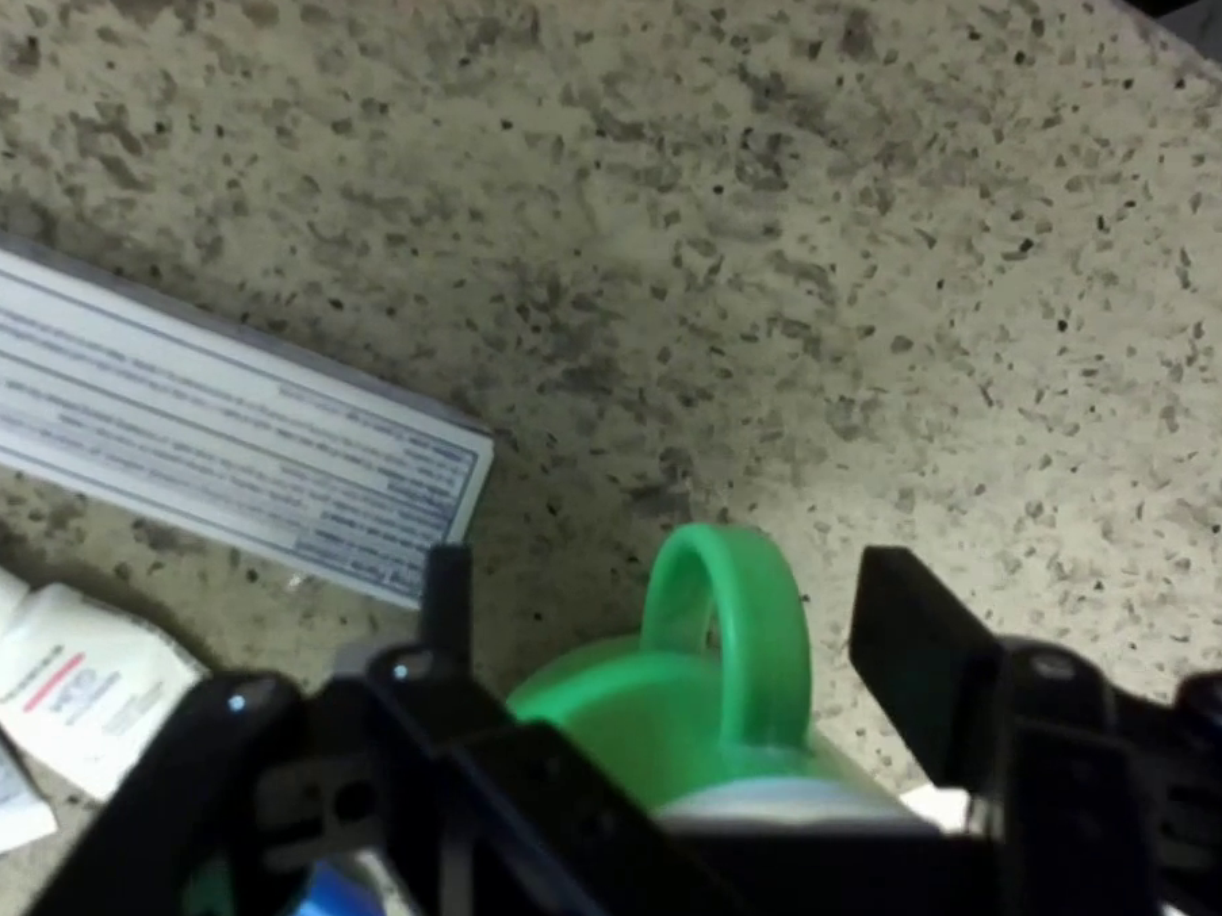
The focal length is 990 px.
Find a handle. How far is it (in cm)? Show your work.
Location: (723, 573)
Endpoints: (726, 527), (726, 742)
Size in pixels = 742 - 527 = 215 px
True size ≈ 3.4 cm
Depth = focal length × true size / size in pixels = 990 × 3.4 / 215 = 15.7 cm
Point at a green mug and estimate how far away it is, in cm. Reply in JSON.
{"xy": [686, 721], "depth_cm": 15.1}
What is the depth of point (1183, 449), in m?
0.220
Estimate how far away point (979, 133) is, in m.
0.205
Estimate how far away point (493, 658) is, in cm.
21.4
